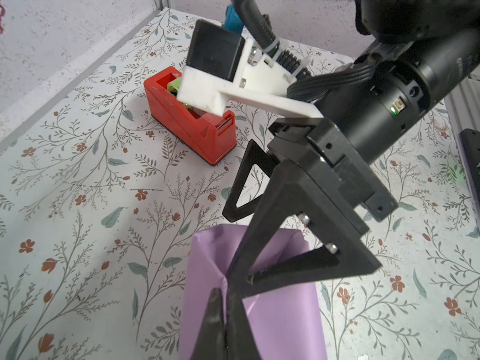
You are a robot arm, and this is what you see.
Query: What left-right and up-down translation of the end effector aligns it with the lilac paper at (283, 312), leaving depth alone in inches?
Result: 1.4 inches to the right and 1.5 inches down
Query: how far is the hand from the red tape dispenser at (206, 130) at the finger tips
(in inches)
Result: 9.5 inches
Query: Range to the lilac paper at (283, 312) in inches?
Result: 5.1 inches
